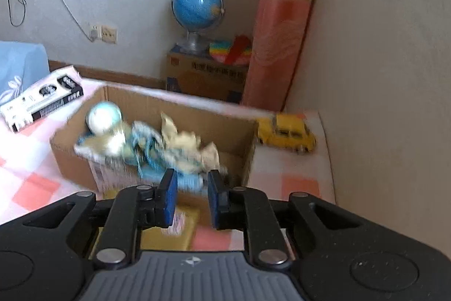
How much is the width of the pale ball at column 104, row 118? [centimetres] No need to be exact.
around 5 centimetres
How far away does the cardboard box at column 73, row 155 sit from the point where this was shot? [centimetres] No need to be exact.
around 28 centimetres
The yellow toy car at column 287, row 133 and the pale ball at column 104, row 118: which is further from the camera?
the yellow toy car
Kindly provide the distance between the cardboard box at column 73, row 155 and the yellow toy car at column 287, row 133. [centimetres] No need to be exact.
around 30 centimetres
